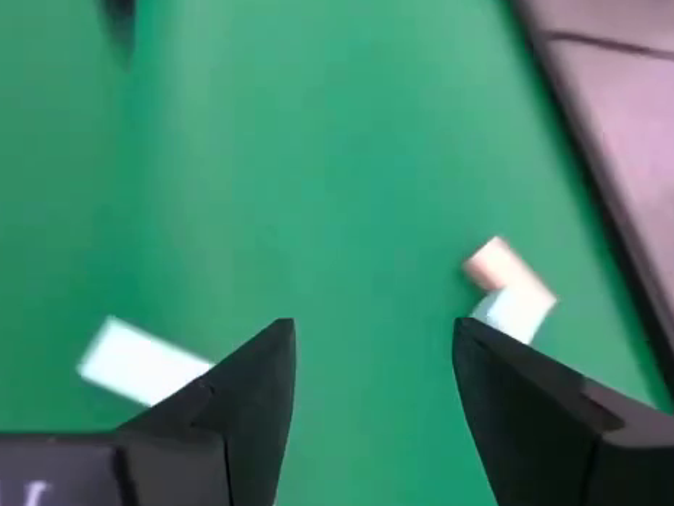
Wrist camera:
Q1. Estimate how far from the lens the spot at pixel (103, 335) is. Reply in plain English.
A1. Looking through the camera, the spot at pixel (103, 335) is about 8.6 inches away.

Q2. How much extra distance from the camera does the spot at pixel (337, 180) have compared with the spot at pixel (3, 176)? Reply in plain English.
A2. Seen from the camera, the spot at pixel (337, 180) lies further off than the spot at pixel (3, 176) by about 2.9 inches.

Q3. Which is closer: the spot at pixel (496, 312), the spot at pixel (542, 38)? Reply in plain English.
A3. In this photo, of the spot at pixel (496, 312) and the spot at pixel (542, 38), the one closer to the camera is the spot at pixel (496, 312).

Q4. What's the range from the camera to the spot at pixel (92, 110)? Reply in plain English.
A4. Along the camera's viewing axis, the spot at pixel (92, 110) is 11.0 inches out.

Q5. How far from the camera would you say the spot at pixel (364, 324) is? Reply in plain English.
A5. The spot at pixel (364, 324) is at a depth of 11.1 inches.

Q6. I'd like to know the distance between the spot at pixel (103, 335) and the spot at pixel (364, 324). Reply in plain English.
A6. The vector from the spot at pixel (103, 335) to the spot at pixel (364, 324) has a length of 5.6 inches.

